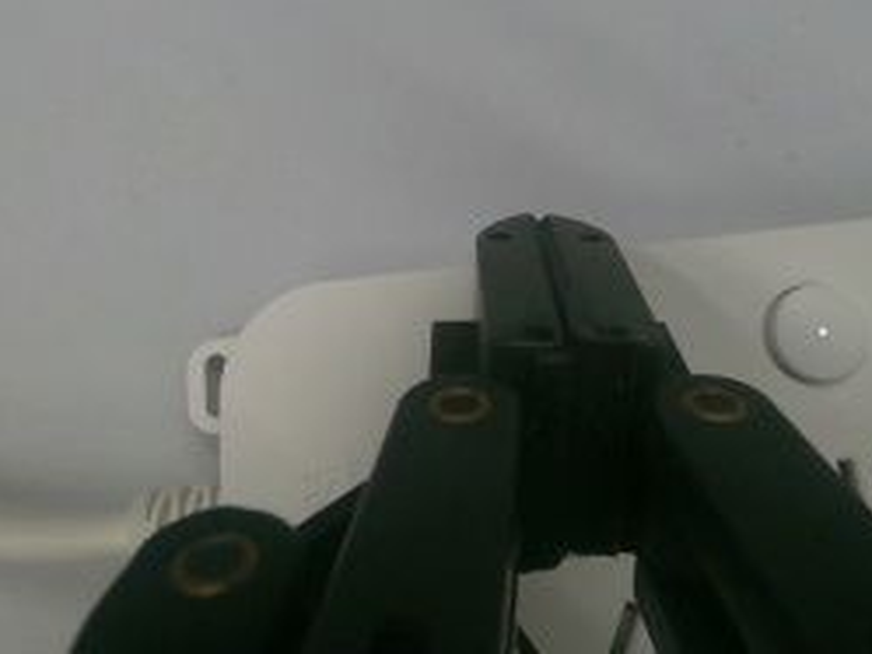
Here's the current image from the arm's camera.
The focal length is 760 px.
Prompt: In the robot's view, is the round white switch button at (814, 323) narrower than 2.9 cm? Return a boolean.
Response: True

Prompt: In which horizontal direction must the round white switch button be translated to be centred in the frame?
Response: Left.

